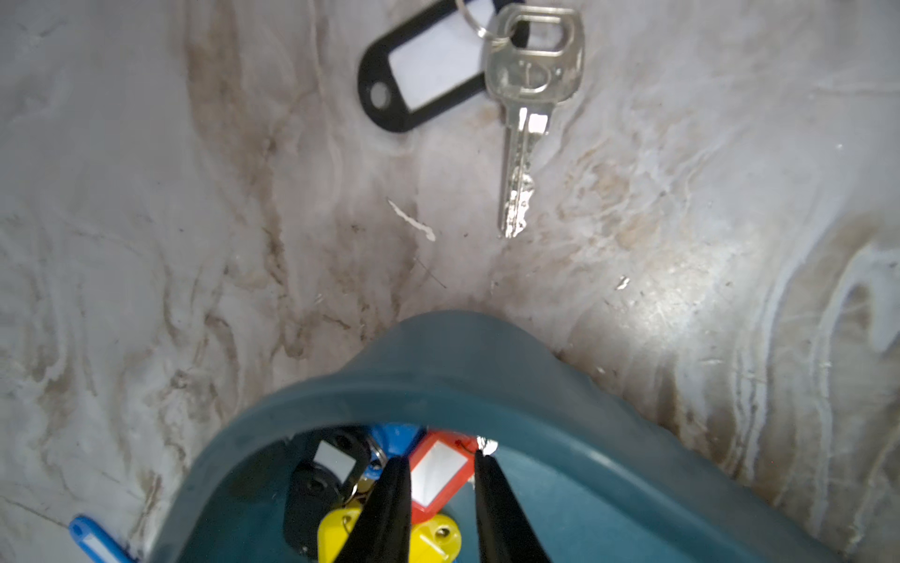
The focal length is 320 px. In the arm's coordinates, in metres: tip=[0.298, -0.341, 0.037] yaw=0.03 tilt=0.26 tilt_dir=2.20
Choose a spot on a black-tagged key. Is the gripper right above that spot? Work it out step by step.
Black-tagged key: at (527, 73)
Spot straight below the gripper: (452, 433)
Error right in the picture ≈ 0.020 m
Error up in the picture ≈ 0.103 m
Picture right, in the arm's axes = (cos(yaw), sin(yaw)) = (cos(0.03), sin(0.03)) = (1.000, 0.030)
Picture up, in the arm's axes = (-sin(yaw), cos(yaw)) = (-0.030, 1.000)
Move = error right × picture right + error up × picture up = 0.020 × (1.000, 0.030) + 0.103 × (-0.030, 1.000) = (0.017, 0.104) m
New position = tip + move = (0.298, -0.341) + (0.017, 0.104) = (0.315, -0.237) m
Length of the move = √(0.017² + 0.104²) = 0.105 m
Lined up (within 0.02 m)? 0.105 ≥ 0.02, so no
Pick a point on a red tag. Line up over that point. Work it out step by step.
Red tag: at (438, 475)
Spot straight below the gripper: (452, 433)
Error right in the picture ≈ -0.005 m
Error up in the picture ≈ -0.018 m
Picture right, in the arm's axes = (cos(yaw), sin(yaw)) = (cos(0.03), sin(0.03)) = (1.000, 0.030)
Picture up, in the arm's axes = (-sin(yaw), cos(yaw)) = (-0.030, 1.000)
Move = error right × picture right + error up × picture up = -0.005 × (1.000, 0.030) + (-0.018) × (-0.030, 1.000) = (-0.004, -0.018) m
New position = tip + move = (0.298, -0.341) + (-0.004, -0.018) = (0.294, -0.359) m
Length of the move = √((-0.004)² + (-0.018)²) = 0.018 m
Lined up to begin with (within 0.02 m)? 0.018 < 0.02, so yes
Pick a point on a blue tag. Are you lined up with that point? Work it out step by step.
Blue tag: at (93, 537)
Spot straight below the gripper: (452, 433)
Error right in the picture ≈ -0.206 m
Error up in the picture ≈ -0.095 m
Picture right, in the arm's axes = (cos(yaw), sin(yaw)) = (cos(0.03), sin(0.03)) = (1.000, 0.030)
Picture up, in the arm's axes = (-sin(yaw), cos(yaw)) = (-0.030, 1.000)
Move = error right × picture right + error up × picture up = -0.206 × (1.000, 0.030) + (-0.095) × (-0.030, 1.000) = (-0.203, -0.101) m
New position = tip + move = (0.298, -0.341) + (-0.203, -0.101) = (0.095, -0.442) m
Length of the move = √((-0.203)² + (-0.101)²) = 0.227 m
Lined up (within 0.02 m)? 0.227 ≥ 0.02, so no
